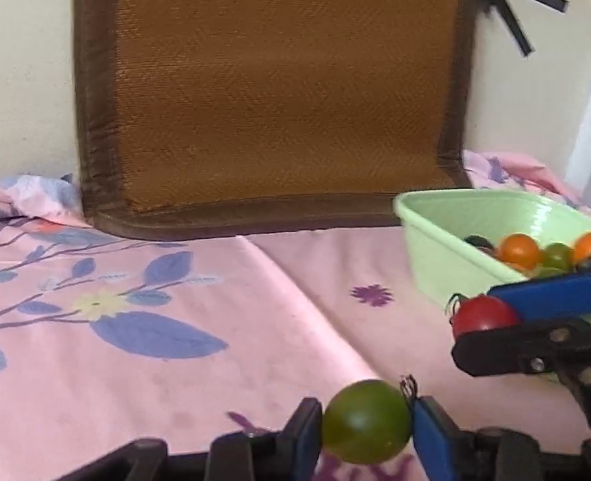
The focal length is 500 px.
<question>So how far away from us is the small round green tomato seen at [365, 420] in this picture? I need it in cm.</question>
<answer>14.0cm</answer>
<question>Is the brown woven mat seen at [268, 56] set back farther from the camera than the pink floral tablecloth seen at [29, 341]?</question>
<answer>yes</answer>
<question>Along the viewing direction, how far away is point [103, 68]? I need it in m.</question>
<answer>0.369m</answer>
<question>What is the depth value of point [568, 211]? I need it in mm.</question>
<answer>359mm</answer>
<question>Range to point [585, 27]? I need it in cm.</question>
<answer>55.0cm</answer>
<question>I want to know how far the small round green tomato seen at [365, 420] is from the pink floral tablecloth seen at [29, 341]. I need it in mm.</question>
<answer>175mm</answer>
